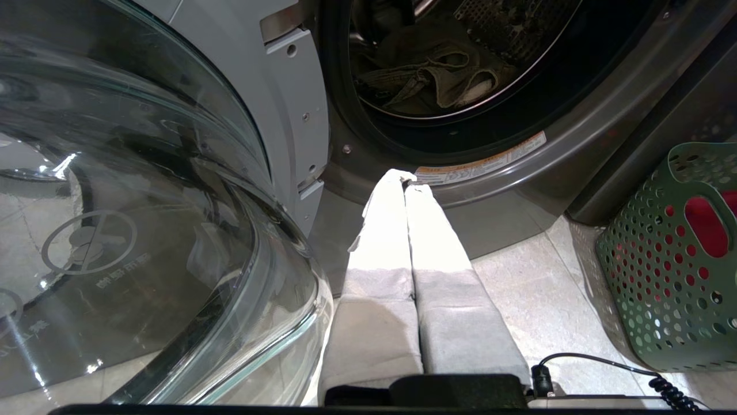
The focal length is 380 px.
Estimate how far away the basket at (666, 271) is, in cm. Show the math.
Physical span ≈ 39.4 cm
Edge pixels: (666, 159), (666, 370)
Apparent span = 370 − 159 = 211 px
Depth = focal length × physical span ÷ apparent span = 380 × 39.4 ÷ 211 = 71.0 cm
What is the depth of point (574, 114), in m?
0.595
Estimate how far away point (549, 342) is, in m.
0.781
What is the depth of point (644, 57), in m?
0.538
